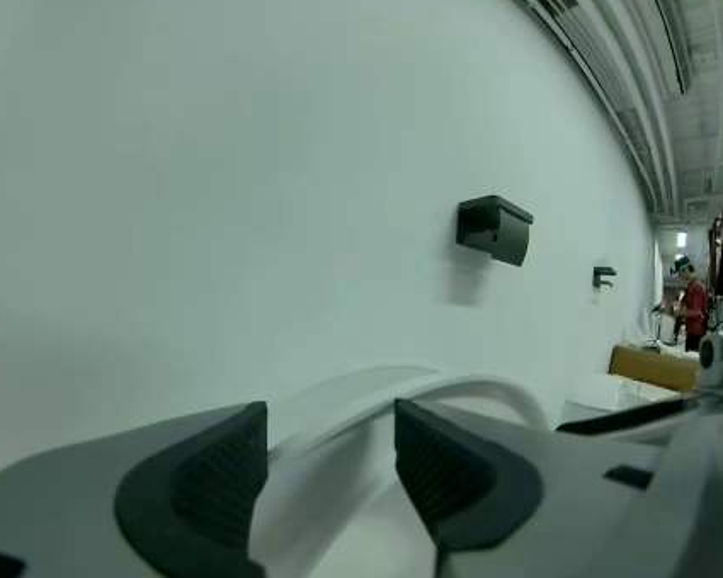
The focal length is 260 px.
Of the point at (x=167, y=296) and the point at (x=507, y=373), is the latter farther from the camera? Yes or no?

Yes

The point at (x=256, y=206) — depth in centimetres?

37.7 cm

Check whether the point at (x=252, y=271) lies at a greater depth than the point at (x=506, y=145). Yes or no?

No

